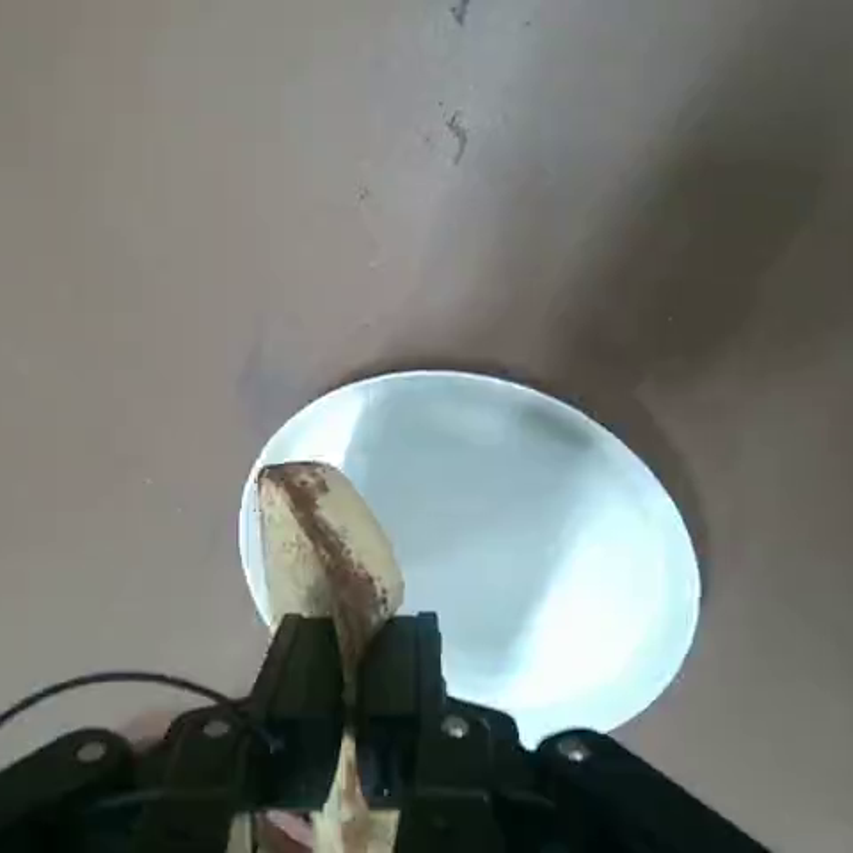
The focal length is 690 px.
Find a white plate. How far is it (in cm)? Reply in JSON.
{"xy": [546, 546], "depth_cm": 27.2}
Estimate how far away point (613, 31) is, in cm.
19.5
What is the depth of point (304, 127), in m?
0.230
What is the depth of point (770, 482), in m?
0.240
